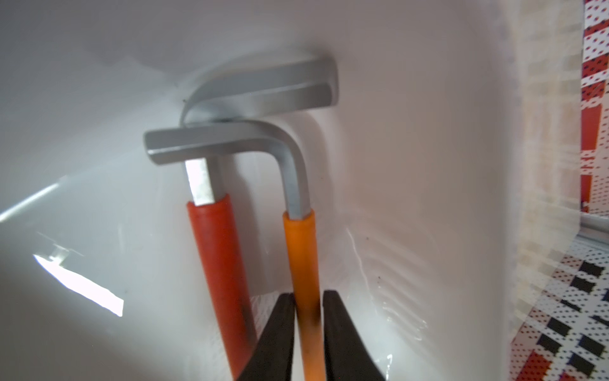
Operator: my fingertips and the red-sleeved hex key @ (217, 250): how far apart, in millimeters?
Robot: 49 millimeters
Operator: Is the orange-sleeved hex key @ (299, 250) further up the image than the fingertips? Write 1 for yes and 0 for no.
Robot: 1
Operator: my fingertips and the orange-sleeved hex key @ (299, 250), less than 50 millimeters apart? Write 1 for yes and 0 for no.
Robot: 1
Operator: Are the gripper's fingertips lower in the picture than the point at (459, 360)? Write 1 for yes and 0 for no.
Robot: 0
